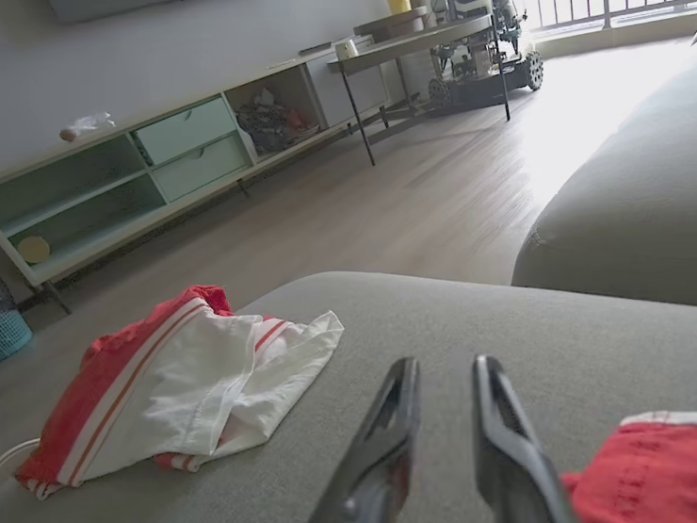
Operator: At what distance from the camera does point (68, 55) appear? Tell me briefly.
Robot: 2.28 meters.
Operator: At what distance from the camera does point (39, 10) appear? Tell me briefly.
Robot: 2.21 meters.
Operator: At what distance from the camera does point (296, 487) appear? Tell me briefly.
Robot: 0.24 meters.
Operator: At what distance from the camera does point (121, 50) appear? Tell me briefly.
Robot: 2.41 meters.
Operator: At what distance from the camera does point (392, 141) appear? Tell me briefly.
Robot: 2.72 meters.
